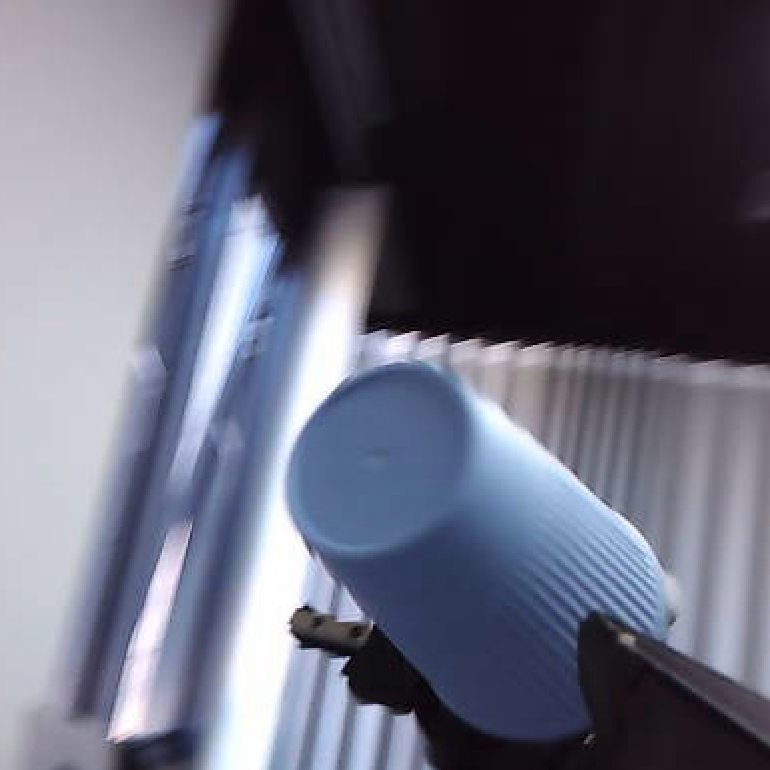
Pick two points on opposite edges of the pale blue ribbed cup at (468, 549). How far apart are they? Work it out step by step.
Real span ≈ 7.3 cm
Endpoints: (390, 639), (552, 455)
Span in pixels = √((552 - 390)² + (639 - 455)²) = 245 px
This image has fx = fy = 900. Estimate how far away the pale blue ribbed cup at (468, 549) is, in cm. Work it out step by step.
Depth = focal length · real span / span in pixels = 900 · 7.3 / 245 = 26.8 cm
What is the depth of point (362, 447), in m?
0.272
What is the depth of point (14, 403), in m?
1.380
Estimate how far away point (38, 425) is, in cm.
145.6
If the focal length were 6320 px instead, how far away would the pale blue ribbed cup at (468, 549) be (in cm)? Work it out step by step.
Depth = focal length · real span / span in pixels = 6320 · 7.3 / 245 = 188.3 cm
